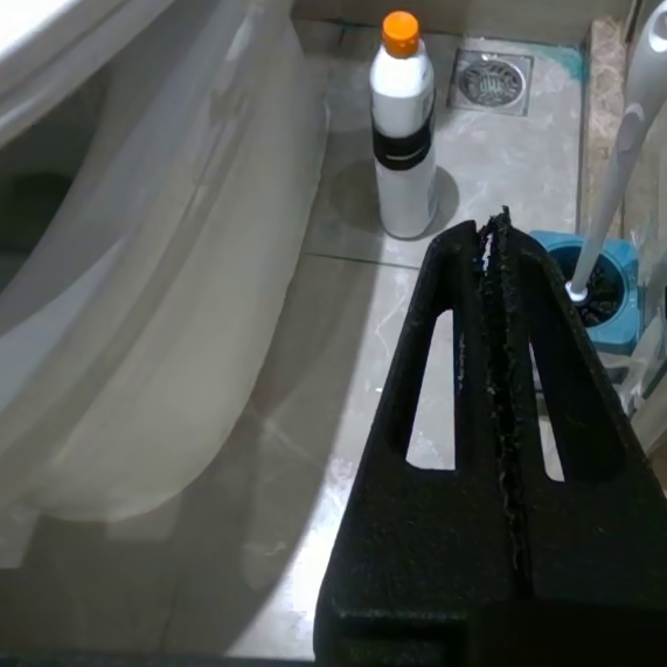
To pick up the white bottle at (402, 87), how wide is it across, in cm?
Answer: 5.2 centimetres
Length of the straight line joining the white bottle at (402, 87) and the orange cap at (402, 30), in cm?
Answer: Approximately 4.6 centimetres.
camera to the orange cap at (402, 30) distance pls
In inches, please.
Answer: Somewhere near 24.4 inches.
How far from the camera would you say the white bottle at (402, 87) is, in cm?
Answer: I'd estimate 64.2 centimetres.
